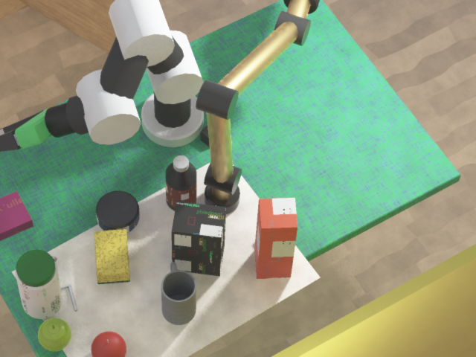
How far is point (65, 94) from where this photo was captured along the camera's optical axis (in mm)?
3913

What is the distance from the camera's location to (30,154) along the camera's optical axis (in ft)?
9.45

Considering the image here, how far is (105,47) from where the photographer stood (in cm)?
397.6

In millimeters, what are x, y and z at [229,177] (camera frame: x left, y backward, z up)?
(16, -2723, 2)

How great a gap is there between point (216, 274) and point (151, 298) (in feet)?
0.44

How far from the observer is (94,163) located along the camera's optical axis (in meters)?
2.87

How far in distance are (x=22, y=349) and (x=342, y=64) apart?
1125 millimetres

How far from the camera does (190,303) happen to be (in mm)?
2633

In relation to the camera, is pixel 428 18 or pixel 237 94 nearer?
pixel 237 94

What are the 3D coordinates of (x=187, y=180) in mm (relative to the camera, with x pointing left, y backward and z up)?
(98, -2733, -4)

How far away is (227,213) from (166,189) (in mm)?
133

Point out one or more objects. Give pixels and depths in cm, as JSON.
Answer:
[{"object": "box", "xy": [275, 237], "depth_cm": 260.8}]

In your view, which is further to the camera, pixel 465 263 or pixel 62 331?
pixel 62 331

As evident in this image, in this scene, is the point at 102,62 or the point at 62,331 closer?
the point at 62,331

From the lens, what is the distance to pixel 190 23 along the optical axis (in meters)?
4.05

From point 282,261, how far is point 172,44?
46.0 centimetres

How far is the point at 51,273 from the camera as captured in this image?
8.454ft

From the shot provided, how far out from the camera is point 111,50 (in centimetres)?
262.6
